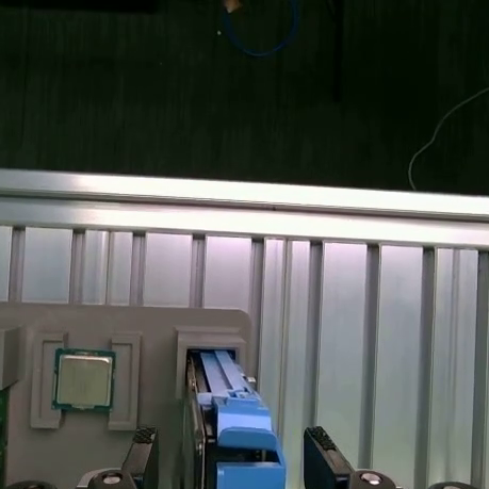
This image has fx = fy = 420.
In a frame centered on the disk with image x pointing right, is the x coordinate of the processor chip at pixel x=84, y=379 positive or negative?
negative
If the arm was aimed at the processor chip at pixel x=84, y=379 but stopped at the disk, on which side of its target did it miss, left or right?
right
Swinging the camera right or left: which one points it more at the holder at pixel x=142, y=325?
left
At a constant speed, which of the processor chip at pixel x=84, y=379 or the disk would the camera reach later if heading straight for it?
the processor chip
